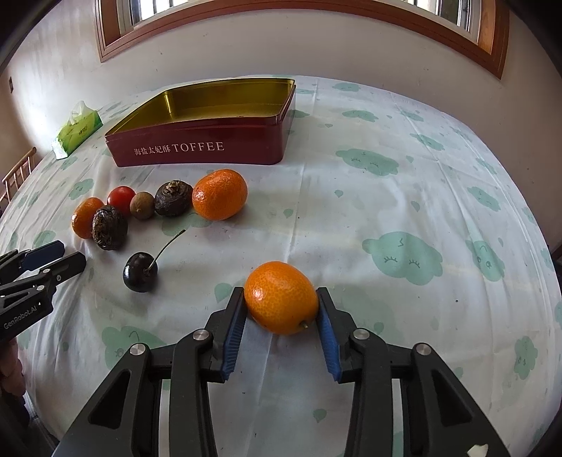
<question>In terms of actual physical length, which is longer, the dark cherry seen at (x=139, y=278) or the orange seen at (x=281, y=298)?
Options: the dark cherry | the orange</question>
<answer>the orange</answer>
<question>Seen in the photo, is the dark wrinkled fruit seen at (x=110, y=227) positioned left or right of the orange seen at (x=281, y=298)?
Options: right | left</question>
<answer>left</answer>
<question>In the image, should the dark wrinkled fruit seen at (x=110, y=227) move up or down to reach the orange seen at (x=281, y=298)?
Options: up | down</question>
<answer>down</answer>
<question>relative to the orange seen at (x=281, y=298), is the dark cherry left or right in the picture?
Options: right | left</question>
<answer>left</answer>
